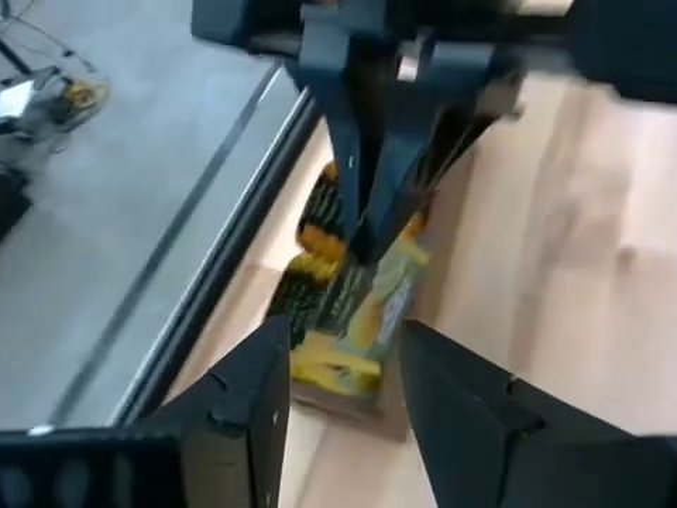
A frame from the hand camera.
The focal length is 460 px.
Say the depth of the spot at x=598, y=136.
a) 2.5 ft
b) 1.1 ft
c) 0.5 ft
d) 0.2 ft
b) 1.1 ft

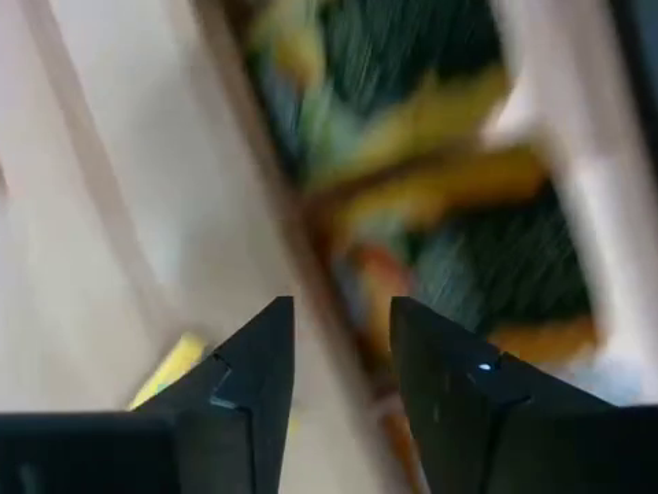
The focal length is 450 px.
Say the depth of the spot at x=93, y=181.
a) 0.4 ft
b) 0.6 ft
b) 0.6 ft

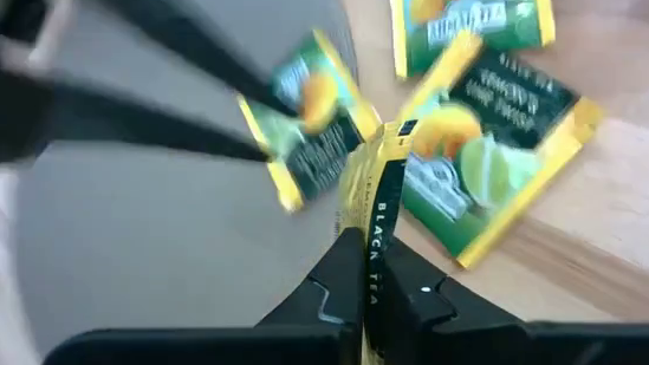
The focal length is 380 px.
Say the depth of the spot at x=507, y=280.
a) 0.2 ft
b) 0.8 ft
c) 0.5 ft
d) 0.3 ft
c) 0.5 ft

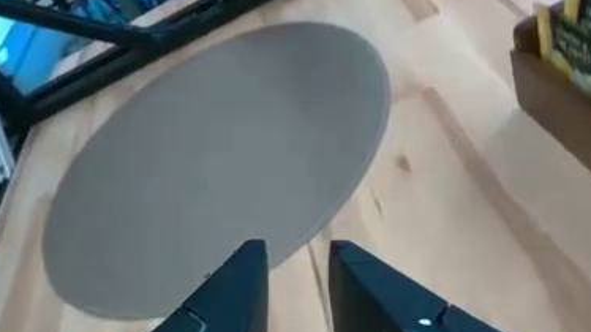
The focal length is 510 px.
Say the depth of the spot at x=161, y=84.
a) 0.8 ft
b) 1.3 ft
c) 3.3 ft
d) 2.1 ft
d) 2.1 ft

